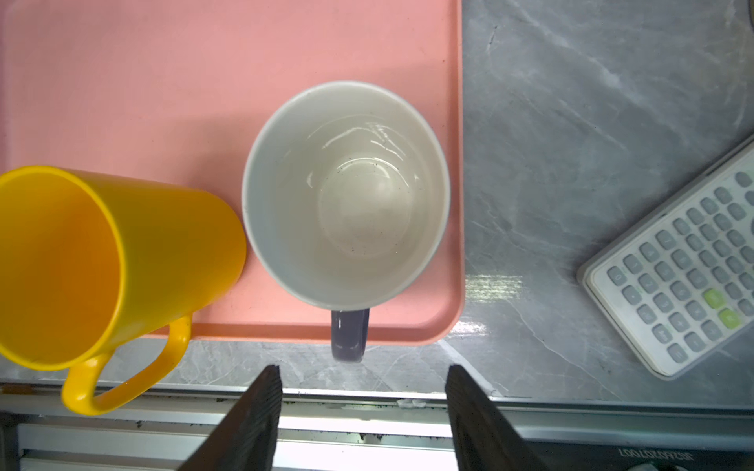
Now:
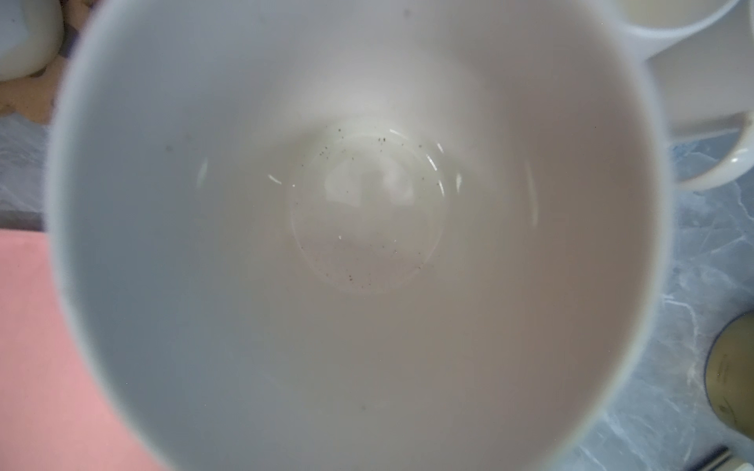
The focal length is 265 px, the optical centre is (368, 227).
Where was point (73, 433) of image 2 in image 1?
[85, 161]
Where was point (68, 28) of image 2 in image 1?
out of view
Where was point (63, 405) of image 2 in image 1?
[76, 137]
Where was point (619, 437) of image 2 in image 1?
[637, 106]
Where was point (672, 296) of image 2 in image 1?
out of view
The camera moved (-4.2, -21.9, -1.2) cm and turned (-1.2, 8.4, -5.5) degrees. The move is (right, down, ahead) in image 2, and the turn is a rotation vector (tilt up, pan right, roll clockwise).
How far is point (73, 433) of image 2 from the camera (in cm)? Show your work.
Match in image 1: (85, 161)
Lens distortion: small, but non-square pixels can throw off triangulation
Depth by eye ≈ 19.3 cm
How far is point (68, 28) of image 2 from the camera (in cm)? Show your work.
Match in image 1: out of view, so can't triangulate
Depth by eye ≈ 17.9 cm
